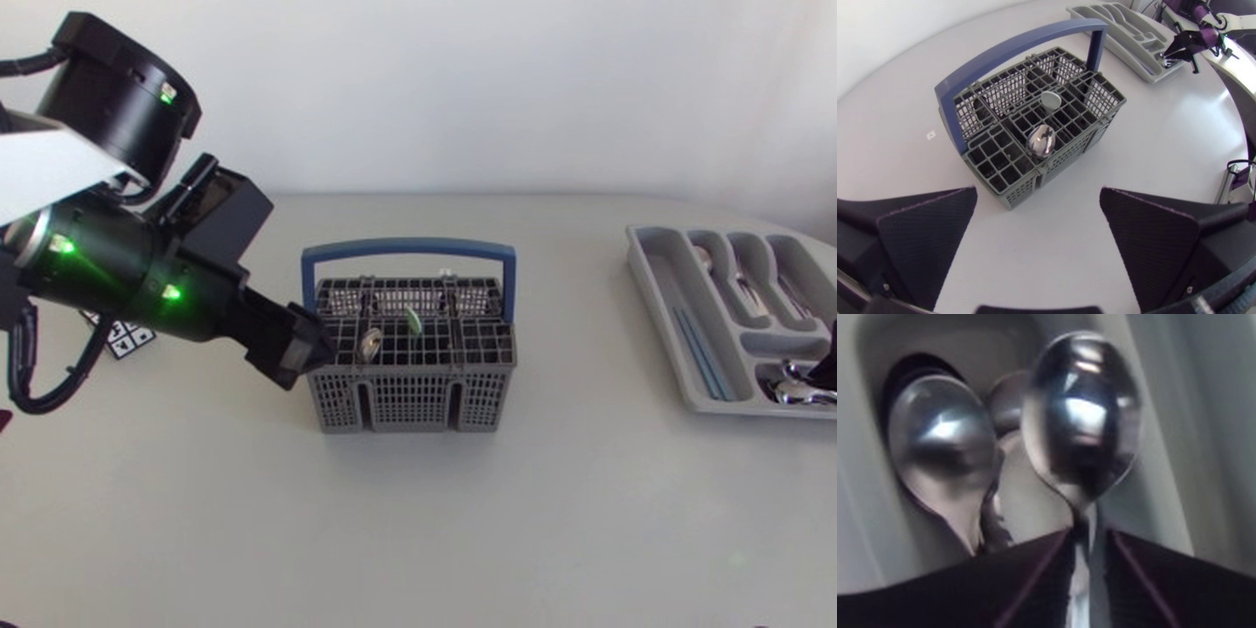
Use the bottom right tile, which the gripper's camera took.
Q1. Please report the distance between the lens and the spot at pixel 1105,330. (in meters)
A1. 0.103 meters

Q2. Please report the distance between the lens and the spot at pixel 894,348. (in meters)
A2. 0.114 meters

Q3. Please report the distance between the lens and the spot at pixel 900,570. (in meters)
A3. 0.097 meters

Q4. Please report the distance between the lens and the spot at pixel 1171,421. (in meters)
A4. 0.142 meters

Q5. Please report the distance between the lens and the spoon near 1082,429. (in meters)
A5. 0.093 meters

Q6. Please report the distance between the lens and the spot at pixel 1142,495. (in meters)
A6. 0.110 meters

